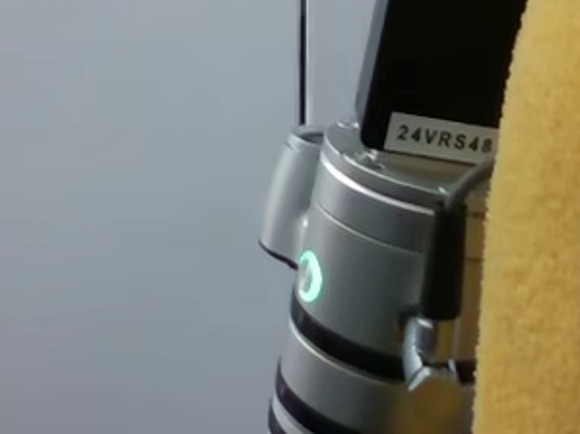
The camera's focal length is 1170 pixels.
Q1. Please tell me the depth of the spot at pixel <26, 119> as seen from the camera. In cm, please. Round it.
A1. Somewhere near 64 centimeters.

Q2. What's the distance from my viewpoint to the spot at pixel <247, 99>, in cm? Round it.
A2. Roughly 65 centimeters.

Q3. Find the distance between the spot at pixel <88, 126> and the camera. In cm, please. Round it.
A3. Roughly 64 centimeters from the viewpoint.

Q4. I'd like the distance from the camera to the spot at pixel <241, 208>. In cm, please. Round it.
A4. Estimated at 64 centimeters.

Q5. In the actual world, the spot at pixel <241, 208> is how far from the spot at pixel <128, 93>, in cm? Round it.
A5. I get 9 centimeters.

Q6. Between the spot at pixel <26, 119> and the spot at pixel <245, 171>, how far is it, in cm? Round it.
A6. They're about 12 centimeters apart.

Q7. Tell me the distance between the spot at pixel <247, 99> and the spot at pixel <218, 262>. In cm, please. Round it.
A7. The distance is about 9 centimeters.

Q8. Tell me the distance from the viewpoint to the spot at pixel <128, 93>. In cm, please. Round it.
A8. 65 centimeters, roughly.

